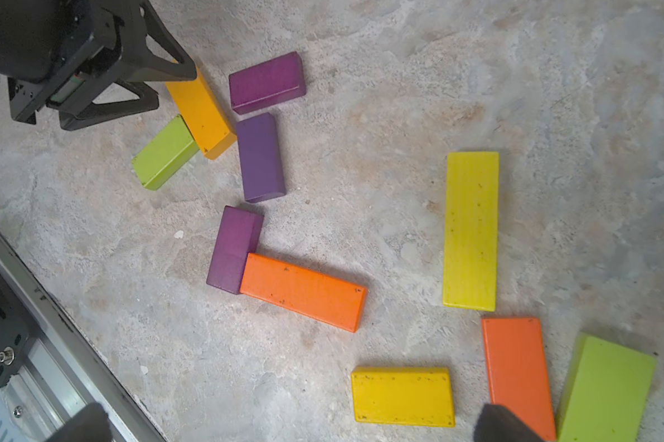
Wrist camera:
Which would be closer to the fingertips, the long orange block at 304,291 or the lime block at 607,401?
long orange block
Which side of the fingers is the purple block at 233,247 on, and how far over? Use metres.
left by 0.048
What side-to-side motion aligns the claw with the long yellow block at 471,228? Use metres.
right by 0.109
How far should I advance the hand so its fingertips are level with the long yellow block at 471,228? Use metres.
0.139
Along the gripper's pointing direction, would the purple block at 233,247 lie beyond a 0.1 m advance? Return a boolean.
True
